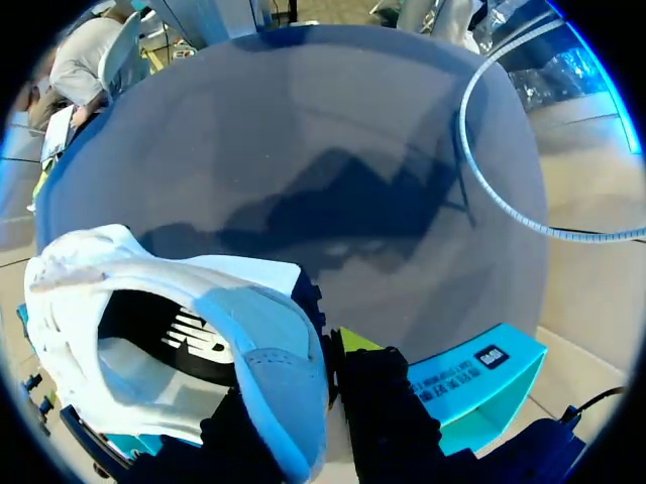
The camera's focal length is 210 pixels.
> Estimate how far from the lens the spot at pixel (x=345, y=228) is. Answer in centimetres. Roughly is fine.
27
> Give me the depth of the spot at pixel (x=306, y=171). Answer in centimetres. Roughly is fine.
26
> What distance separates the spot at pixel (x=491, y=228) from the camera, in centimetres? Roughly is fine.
29
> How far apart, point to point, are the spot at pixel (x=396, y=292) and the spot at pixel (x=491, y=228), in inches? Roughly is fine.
9
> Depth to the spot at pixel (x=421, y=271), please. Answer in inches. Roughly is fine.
11
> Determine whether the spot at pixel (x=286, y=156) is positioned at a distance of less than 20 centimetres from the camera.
Nope.
